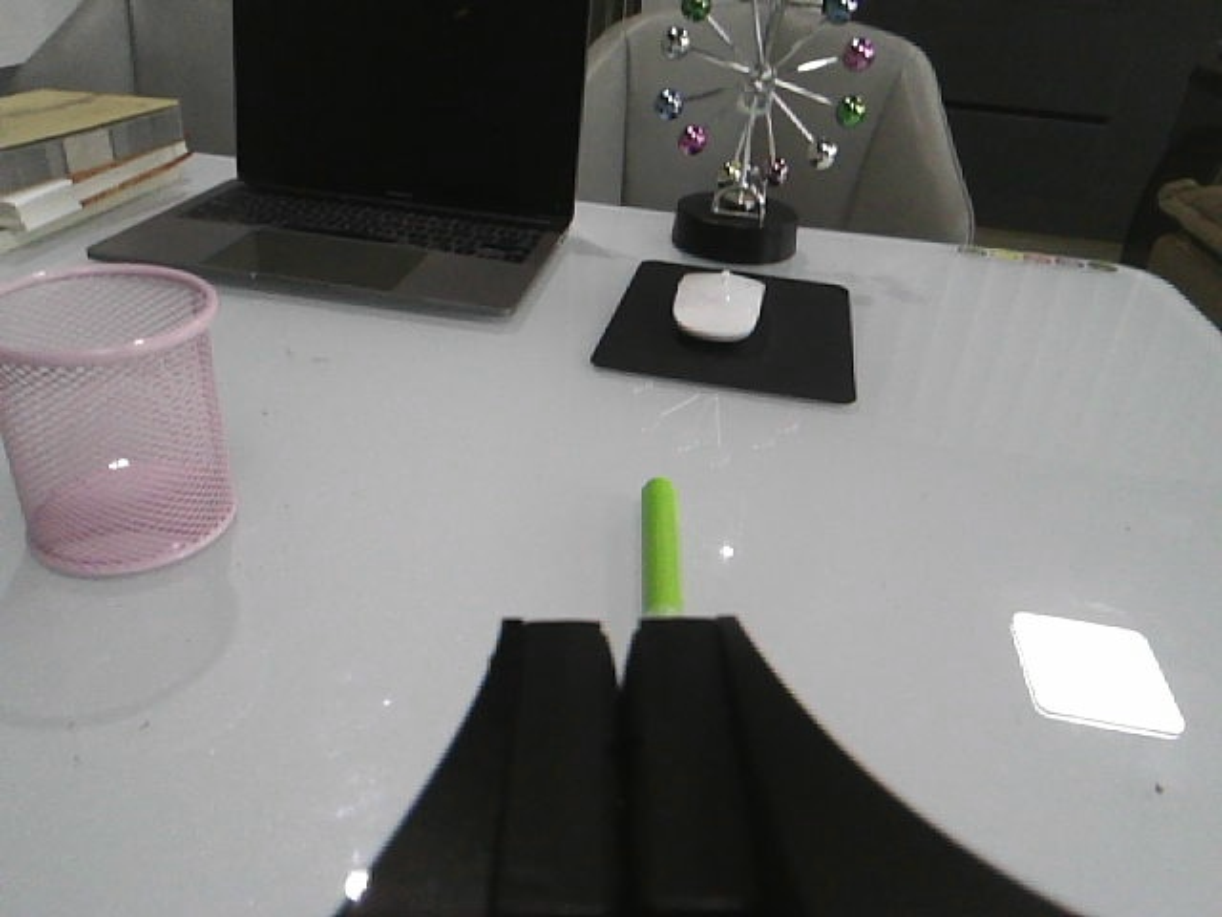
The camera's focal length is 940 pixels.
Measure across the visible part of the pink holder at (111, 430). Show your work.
Actual size ≈ 13.0 cm
Opposite edges: (100, 265), (126, 572)
Apparent size = sqrt((126 - 100)^2 + (572 - 265)^2) = 308 px
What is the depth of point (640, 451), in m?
0.50
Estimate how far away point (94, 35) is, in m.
1.12
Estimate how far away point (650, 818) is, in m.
0.08
